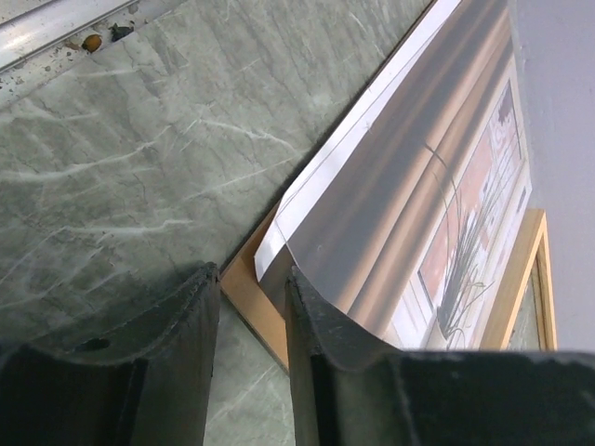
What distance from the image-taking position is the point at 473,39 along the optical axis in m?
0.345

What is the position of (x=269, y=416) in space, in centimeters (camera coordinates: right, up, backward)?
(-1.3, -8.8, -18.1)

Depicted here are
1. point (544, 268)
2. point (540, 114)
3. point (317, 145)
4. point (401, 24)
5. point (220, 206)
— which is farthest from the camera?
point (544, 268)

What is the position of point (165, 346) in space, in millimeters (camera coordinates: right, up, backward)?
(-25, -23, -74)

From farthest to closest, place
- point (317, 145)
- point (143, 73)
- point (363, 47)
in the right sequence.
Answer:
1. point (363, 47)
2. point (317, 145)
3. point (143, 73)

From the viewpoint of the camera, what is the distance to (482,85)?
370mm

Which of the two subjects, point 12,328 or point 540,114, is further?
point 540,114

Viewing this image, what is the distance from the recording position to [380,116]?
0.234m

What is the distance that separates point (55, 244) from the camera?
0.108 metres

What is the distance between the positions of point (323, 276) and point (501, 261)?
318 millimetres

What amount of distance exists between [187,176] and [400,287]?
0.171 metres

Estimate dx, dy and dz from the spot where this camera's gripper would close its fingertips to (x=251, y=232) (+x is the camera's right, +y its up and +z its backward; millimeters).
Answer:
(-3, 14, -18)

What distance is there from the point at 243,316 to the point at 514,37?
0.447 meters

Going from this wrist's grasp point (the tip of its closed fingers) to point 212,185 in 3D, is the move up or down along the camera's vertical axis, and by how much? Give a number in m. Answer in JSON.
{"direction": "up", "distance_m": 0.033}

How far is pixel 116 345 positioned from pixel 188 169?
8.0 cm

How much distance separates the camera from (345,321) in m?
0.093

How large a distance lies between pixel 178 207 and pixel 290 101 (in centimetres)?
7.4

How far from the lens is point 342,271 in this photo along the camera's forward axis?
0.692 ft

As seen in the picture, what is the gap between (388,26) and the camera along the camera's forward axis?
241 millimetres

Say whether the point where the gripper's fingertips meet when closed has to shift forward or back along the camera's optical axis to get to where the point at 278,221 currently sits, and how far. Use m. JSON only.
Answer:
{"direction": "forward", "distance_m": 0.024}

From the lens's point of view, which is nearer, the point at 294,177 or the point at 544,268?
the point at 294,177

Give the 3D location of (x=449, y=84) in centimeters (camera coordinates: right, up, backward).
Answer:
(11.4, 10.5, -31.2)

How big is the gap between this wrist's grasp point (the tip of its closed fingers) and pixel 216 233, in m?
0.021

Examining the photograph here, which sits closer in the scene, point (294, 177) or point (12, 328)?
point (12, 328)

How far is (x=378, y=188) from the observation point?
234 mm

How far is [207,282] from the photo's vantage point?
119mm

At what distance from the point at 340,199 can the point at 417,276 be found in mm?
109
